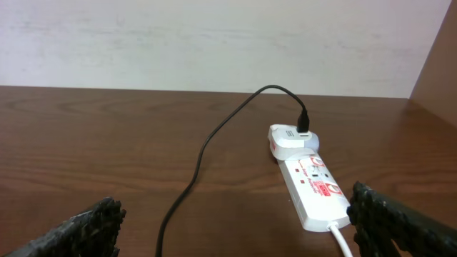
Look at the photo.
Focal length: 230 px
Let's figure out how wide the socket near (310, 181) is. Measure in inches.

My estimate is 2.5 inches.

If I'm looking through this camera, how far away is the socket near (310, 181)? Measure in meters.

0.307 meters from the camera.

